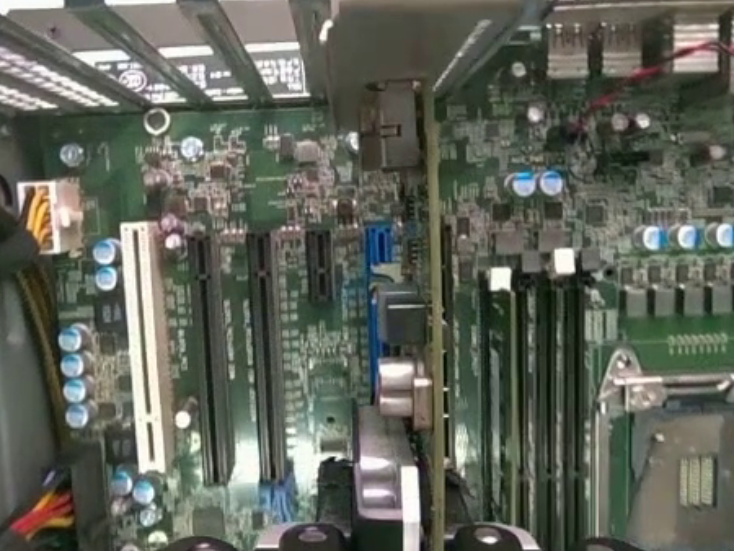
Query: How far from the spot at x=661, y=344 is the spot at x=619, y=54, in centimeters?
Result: Approx. 10.4 cm
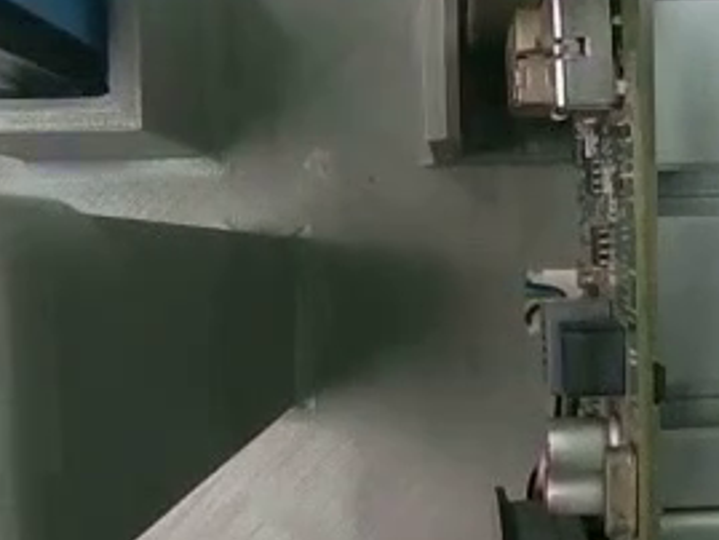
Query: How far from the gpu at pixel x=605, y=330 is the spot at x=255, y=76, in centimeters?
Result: Approx. 9.9 cm
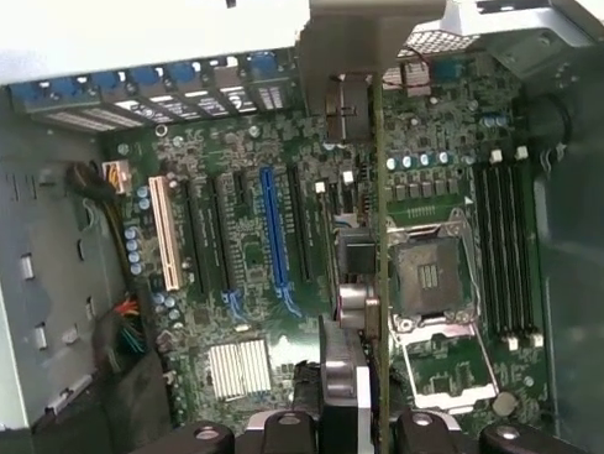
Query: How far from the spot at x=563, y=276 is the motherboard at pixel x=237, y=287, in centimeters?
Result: Approx. 24.7 cm
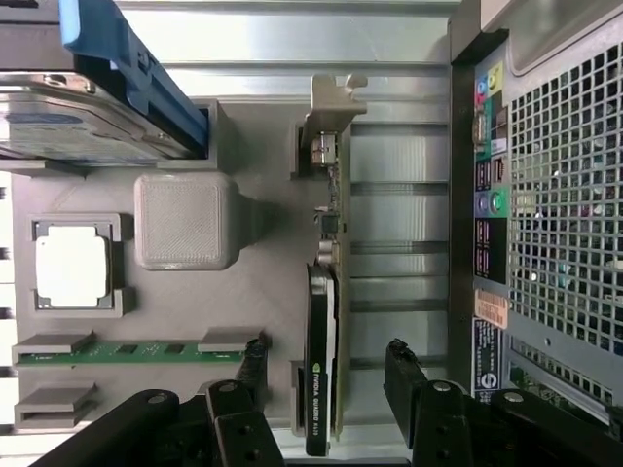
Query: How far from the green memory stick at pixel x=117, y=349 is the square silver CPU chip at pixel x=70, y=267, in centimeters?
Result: Approx. 5.9 cm
